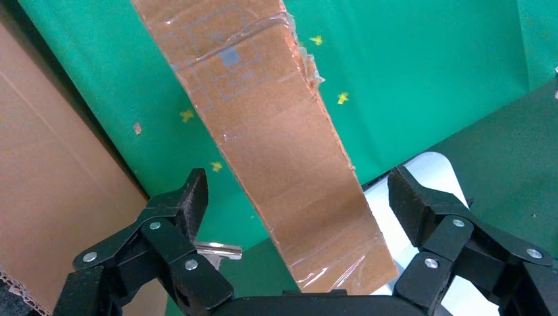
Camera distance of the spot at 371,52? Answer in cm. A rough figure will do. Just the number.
29
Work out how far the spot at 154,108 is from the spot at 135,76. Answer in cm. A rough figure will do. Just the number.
3
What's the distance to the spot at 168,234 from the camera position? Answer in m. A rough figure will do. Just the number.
0.10
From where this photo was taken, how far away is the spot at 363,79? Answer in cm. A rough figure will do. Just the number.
30
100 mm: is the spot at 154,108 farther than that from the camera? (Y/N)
Y
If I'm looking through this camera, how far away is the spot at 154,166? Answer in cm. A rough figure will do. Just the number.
29
